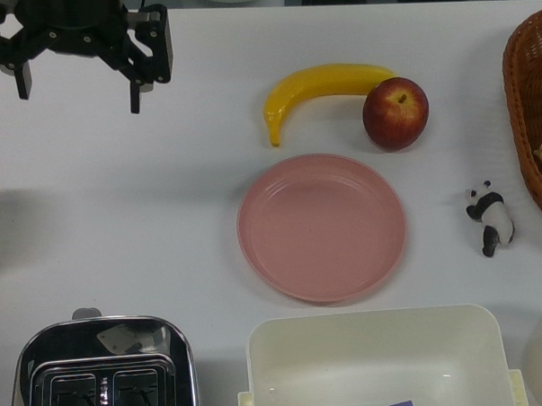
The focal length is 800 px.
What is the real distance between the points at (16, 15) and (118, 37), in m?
0.075
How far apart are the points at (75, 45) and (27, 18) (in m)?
0.040
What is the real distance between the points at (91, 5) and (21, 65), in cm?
12.1
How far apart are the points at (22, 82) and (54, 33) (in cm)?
7.8
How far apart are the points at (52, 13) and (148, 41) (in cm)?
8.0
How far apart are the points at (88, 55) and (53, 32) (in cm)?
3.7
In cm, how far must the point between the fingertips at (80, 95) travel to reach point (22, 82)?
5.0
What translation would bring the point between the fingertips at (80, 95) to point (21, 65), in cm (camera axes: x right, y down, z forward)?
-3.7, -1.4, -4.2
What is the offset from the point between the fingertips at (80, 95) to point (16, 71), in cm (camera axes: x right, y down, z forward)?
-4.1, -0.9, -4.2
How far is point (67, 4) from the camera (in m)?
0.558
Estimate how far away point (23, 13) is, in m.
0.600
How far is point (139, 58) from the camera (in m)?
0.663
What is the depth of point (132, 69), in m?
0.650
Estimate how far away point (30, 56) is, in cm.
63.1
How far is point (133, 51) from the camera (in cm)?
65.9
